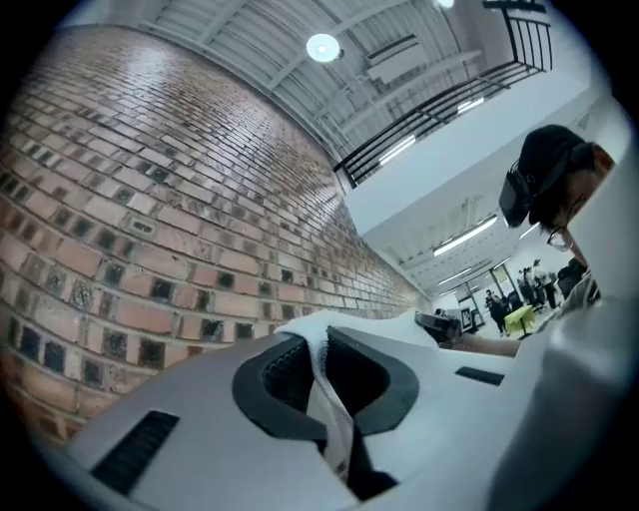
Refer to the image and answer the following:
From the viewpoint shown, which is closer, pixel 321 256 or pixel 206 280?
pixel 206 280

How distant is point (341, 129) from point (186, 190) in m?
4.261

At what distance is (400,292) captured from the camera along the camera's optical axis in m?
1.710

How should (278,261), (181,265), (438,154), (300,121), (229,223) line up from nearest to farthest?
(181,265)
(229,223)
(278,261)
(438,154)
(300,121)

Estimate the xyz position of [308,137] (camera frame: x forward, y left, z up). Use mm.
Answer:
(2388, 180, 2164)

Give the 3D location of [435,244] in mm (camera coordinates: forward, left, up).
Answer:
(2683, -2468, 201)

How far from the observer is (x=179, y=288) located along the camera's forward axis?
0.245 meters

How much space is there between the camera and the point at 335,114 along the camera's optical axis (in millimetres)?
2896

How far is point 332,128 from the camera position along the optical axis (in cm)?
308.1

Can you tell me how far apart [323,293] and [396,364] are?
1.817 ft

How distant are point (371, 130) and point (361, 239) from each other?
12.401ft

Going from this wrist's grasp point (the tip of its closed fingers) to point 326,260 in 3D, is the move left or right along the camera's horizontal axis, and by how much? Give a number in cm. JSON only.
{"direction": "right", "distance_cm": 3.8}

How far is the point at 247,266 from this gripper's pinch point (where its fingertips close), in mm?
356

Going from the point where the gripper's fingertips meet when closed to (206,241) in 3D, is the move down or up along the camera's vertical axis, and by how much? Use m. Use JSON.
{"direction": "up", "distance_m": 0.086}

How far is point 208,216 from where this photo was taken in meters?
0.370

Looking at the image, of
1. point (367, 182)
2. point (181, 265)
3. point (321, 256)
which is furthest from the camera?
point (367, 182)

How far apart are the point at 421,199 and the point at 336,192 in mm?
901

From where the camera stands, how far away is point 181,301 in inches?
9.34

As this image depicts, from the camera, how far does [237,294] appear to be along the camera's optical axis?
1.121ft

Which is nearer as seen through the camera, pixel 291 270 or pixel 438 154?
pixel 291 270

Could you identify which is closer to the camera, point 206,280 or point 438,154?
point 206,280

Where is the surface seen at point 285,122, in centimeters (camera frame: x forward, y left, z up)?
(173.5, 46.8, 189.0)

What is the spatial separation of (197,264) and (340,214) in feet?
3.935

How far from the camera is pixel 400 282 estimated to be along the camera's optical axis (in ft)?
6.589

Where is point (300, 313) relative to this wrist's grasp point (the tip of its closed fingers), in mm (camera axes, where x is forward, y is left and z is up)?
(351, 65, -140)

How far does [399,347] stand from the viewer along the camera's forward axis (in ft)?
0.225

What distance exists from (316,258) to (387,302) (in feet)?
2.785
